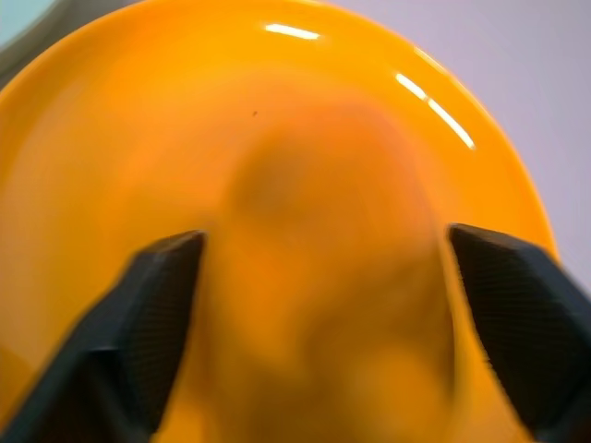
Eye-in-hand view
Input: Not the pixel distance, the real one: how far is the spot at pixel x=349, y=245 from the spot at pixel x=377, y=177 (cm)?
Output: ~2.8 cm
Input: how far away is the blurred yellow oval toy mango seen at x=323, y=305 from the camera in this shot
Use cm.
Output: ~9.0 cm
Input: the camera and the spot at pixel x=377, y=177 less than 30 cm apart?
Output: yes
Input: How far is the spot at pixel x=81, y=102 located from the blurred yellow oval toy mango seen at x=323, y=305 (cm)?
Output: ~9.1 cm
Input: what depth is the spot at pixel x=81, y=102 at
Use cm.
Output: ~10.6 cm
